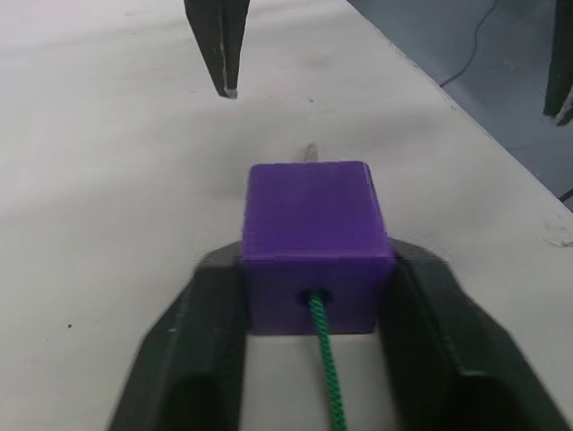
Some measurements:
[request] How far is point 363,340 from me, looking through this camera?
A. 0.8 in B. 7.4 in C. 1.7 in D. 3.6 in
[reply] D
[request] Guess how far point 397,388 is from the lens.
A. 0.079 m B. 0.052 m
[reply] A
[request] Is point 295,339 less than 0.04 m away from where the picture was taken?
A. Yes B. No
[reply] B
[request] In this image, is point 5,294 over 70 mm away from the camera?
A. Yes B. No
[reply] A
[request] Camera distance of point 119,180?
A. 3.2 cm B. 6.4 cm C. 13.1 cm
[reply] C
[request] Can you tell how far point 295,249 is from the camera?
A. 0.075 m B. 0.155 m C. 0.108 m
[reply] A
